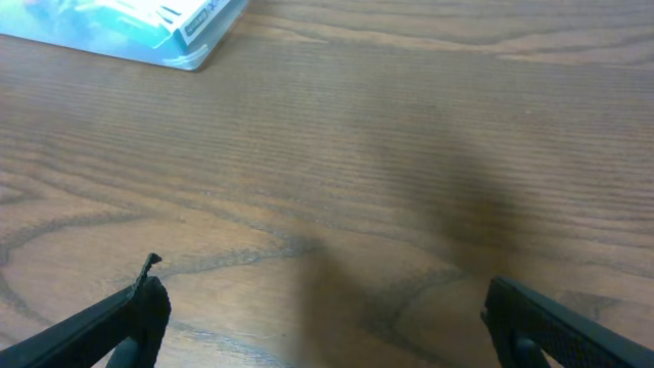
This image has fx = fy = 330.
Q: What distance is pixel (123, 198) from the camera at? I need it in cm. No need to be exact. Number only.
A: 22
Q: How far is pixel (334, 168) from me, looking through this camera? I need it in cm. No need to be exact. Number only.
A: 22
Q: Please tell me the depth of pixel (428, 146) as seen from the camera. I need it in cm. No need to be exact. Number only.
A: 22
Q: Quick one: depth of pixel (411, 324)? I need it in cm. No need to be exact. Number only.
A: 17
